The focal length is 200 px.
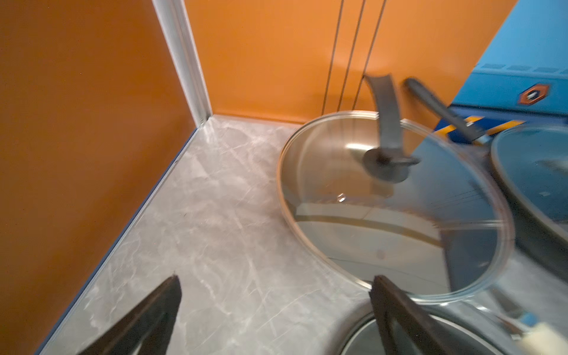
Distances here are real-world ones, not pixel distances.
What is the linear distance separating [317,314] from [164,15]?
0.57 metres

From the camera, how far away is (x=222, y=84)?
1.732 feet

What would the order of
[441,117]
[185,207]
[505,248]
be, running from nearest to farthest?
1. [505,248]
2. [185,207]
3. [441,117]

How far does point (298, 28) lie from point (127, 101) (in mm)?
354

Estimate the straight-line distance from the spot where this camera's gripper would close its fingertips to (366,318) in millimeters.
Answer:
226

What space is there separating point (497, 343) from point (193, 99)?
2.277 feet

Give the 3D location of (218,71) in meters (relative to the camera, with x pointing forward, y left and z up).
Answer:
(0.504, 0.150, 0.245)

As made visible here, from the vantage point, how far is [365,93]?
472 millimetres

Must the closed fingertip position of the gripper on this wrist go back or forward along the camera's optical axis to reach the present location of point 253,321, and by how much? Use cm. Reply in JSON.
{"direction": "forward", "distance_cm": 16.6}

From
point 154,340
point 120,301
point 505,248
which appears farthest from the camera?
point 120,301

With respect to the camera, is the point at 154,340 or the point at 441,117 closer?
the point at 154,340

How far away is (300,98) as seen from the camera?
513 millimetres

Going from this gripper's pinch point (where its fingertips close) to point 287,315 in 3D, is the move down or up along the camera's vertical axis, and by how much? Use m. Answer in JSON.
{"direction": "down", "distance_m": 0.127}

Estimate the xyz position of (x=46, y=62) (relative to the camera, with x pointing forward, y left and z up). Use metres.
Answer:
(0.246, 0.288, 0.131)

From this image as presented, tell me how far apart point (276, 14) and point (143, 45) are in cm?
26.2

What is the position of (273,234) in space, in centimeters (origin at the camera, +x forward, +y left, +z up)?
(33.6, 0.8, -9.5)

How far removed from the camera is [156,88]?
418 millimetres

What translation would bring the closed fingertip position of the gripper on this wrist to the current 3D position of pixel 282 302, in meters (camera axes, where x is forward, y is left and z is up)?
(0.179, -0.006, -0.116)

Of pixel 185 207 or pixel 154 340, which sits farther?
pixel 185 207

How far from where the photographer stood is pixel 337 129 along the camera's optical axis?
0.39 m

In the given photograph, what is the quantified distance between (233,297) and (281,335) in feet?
0.26

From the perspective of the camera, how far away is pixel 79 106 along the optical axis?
28.5 centimetres

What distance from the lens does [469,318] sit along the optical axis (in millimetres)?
261

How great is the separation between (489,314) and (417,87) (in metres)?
0.38

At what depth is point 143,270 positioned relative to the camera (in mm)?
304

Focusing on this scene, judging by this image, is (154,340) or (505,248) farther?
(505,248)

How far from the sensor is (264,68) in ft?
1.57
